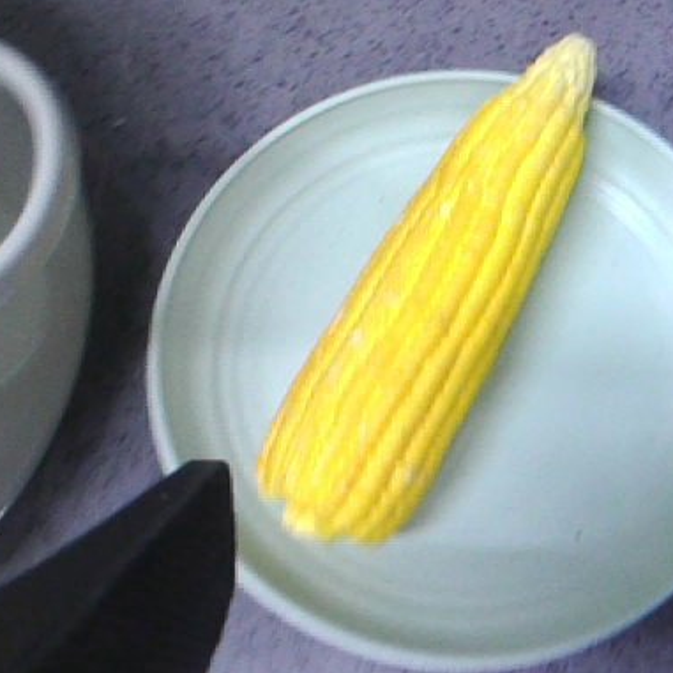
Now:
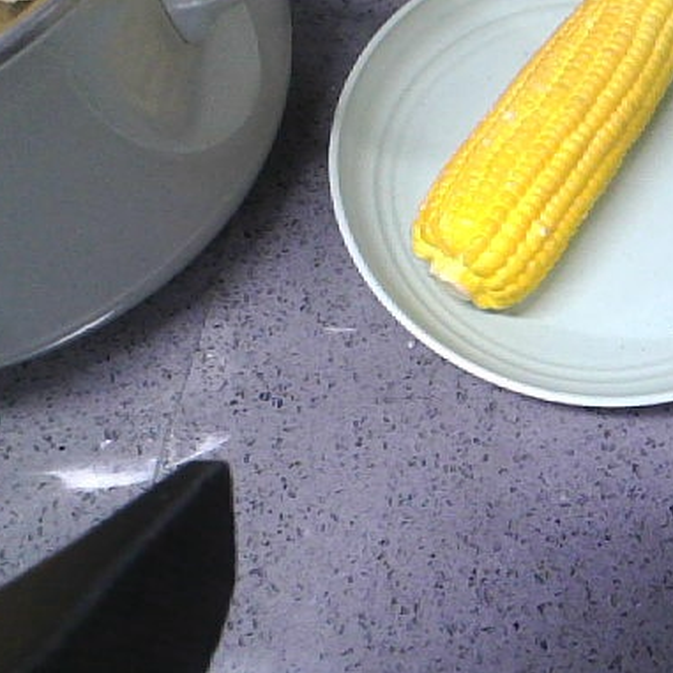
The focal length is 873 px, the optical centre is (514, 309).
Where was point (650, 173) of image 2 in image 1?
[533, 346]
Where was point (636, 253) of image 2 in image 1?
[522, 448]
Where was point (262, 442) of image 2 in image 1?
out of view
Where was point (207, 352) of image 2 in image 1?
hidden
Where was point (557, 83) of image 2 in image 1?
[412, 294]
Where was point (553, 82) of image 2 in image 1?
[408, 291]
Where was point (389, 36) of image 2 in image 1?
[214, 211]
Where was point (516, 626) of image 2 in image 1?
out of view
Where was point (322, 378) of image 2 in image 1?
hidden
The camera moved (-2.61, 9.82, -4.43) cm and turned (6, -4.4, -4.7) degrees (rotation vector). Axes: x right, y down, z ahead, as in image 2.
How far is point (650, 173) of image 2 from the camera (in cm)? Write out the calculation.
Match in image 1: (533, 346)
Lens distortion: small
Without the rotation = (533, 346) rotated by (-6, 4.4, 4.7) degrees = (594, 443)
Parallax in y = 443 - 173 = 270 px
Pixels from centre = 443 - 309 = 134 px
Depth = (focal length * move down - pixels from centre * move ahead) / parallax = (873 * 9.82 - 134 * (-4.43)) / 270 = (8572.86 - (-593.62)) / 270 = 9166.48 / 270 = 33.9 cm
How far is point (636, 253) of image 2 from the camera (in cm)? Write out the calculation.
Match in image 1: (522, 448)
Lens distortion: small
Without the rotation = (522, 448) rotated by (-6, 4.4, 4.7) degrees = (575, 547)
Parallax in y = 547 - 253 = 294 px
Pixels from centre = 547 - 309 = 238 px
Depth = (focal length * move down - pixels from centre * move ahead) / parallax = (873 * 9.82 - 238 * (-4.43)) / 294 = (8572.86 - (-1054.34)) / 294 = 9627.2 / 294 = 32.7 cm
